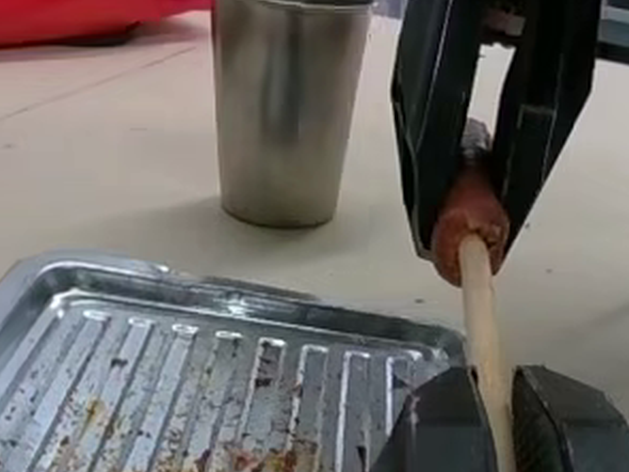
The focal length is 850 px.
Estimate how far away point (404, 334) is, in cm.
25.5
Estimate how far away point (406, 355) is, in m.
0.248
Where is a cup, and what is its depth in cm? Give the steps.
Position in the image: (288, 92)
Endpoints: (216, 99), (355, 99)
Apparent size = 355 - 216 = 139 px
Physical size: about 5.0 cm
Distance = focal length * physical size / apparent size = 850 * 5.0 / 139 = 30.6 cm
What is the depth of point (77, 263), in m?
0.247
